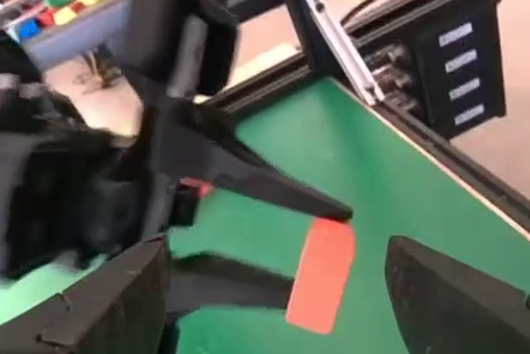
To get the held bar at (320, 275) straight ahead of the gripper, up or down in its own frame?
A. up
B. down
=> B
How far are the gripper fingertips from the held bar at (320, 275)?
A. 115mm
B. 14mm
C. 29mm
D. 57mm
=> D
